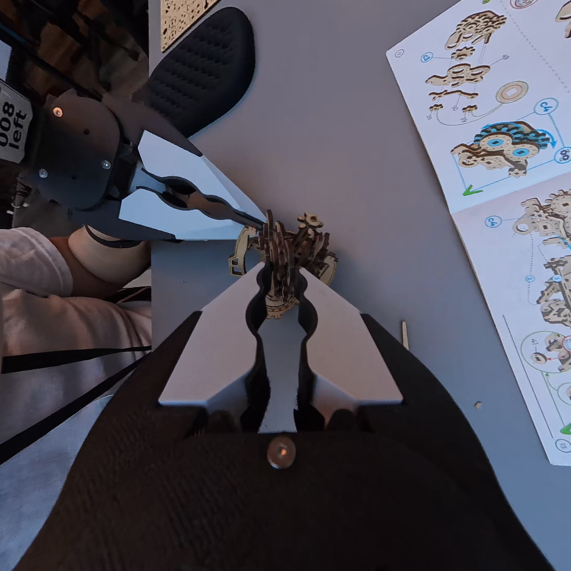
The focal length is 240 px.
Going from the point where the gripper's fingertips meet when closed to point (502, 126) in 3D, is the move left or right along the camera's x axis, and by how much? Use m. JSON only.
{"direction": "right", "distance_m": 0.139}

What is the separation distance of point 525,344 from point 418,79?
20.1 centimetres

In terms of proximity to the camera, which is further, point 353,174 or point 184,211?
point 353,174

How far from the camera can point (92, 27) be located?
1.829 m

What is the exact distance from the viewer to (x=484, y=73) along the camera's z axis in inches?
6.40

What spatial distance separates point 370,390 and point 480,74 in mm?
227

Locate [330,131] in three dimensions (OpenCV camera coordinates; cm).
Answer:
(4.1, -14.0, 21.7)

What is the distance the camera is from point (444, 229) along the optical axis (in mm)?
167

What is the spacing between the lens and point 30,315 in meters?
0.254

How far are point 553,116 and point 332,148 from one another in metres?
0.139

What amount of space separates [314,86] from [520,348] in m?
0.269

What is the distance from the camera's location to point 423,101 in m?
0.180

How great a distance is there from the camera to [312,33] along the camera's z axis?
238 millimetres

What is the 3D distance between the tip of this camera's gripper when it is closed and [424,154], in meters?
0.137

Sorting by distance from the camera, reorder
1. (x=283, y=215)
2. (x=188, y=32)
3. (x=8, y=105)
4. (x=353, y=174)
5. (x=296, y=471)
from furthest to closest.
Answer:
(x=188, y=32)
(x=283, y=215)
(x=353, y=174)
(x=8, y=105)
(x=296, y=471)

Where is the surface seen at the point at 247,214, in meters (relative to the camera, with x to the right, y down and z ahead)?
(-0.028, -0.052, 0.174)

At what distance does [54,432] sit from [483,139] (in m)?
0.425

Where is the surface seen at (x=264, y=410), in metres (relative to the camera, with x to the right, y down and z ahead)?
(-0.019, 0.114, 0.218)

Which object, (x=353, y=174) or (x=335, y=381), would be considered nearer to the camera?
(x=335, y=381)

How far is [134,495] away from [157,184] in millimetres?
204

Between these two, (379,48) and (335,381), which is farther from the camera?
(379,48)

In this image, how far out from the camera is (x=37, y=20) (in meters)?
1.699

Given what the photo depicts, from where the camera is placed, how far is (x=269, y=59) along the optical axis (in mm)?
262

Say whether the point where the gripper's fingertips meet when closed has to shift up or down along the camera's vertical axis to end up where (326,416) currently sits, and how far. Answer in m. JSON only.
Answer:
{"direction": "down", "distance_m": 0.054}

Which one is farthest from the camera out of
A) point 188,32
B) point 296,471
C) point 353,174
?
point 188,32

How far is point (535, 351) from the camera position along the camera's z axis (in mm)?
138

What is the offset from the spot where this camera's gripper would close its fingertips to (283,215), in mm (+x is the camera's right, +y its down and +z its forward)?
(0, -55, 78)
